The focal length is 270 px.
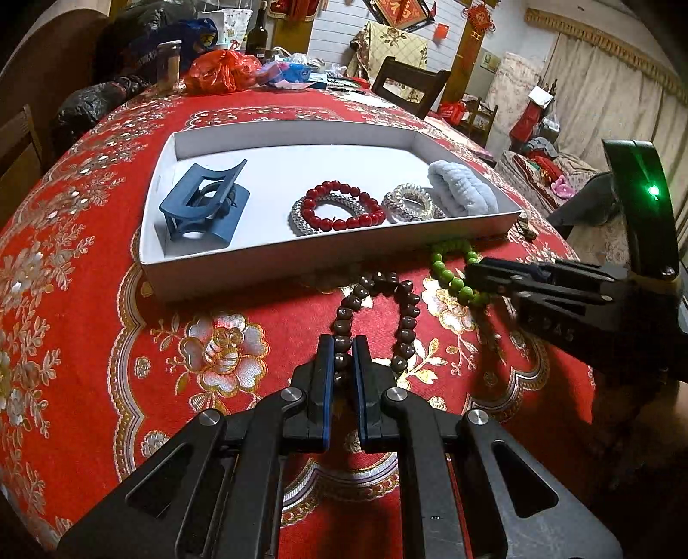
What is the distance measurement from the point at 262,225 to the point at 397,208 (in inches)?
4.30

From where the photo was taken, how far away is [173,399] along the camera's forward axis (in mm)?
99

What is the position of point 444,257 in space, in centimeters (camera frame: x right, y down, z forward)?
(8.5, -2.1, 20.3)

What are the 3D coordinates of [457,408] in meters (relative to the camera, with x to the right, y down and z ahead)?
(0.064, 0.069, 0.123)

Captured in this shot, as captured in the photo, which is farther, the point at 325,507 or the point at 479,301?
the point at 479,301

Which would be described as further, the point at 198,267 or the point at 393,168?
the point at 393,168

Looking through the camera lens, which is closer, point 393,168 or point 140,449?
point 140,449

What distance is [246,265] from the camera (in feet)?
0.439

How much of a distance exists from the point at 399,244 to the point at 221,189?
0.420ft

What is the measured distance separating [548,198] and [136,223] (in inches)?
108.71

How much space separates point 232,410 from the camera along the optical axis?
4.09 inches

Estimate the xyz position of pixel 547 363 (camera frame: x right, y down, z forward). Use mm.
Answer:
(161, 62, 152)

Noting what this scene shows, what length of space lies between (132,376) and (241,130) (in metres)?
0.269

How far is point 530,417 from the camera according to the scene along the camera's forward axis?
4.80 inches

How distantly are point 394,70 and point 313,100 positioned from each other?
21.88 inches

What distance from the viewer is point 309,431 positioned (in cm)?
6.8

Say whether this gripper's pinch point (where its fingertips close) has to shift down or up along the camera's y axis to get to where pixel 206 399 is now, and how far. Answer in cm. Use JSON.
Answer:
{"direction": "down", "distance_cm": 2.0}

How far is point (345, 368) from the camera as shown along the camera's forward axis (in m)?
0.122

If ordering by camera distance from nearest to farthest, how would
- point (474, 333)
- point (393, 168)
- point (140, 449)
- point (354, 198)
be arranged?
1. point (140, 449)
2. point (474, 333)
3. point (354, 198)
4. point (393, 168)

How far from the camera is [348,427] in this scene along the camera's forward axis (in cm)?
10.9

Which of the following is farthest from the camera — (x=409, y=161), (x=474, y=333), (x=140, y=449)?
(x=409, y=161)

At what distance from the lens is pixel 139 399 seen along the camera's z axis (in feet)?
0.304

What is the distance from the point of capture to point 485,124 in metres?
2.544

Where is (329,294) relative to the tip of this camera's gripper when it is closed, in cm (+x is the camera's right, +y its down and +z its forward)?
(-0.6, -2.8, 2.7)

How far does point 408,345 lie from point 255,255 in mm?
95

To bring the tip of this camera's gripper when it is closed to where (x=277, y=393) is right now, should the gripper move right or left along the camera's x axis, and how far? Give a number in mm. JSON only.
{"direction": "left", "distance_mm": 20}

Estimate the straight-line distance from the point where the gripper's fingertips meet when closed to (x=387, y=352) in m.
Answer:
0.028
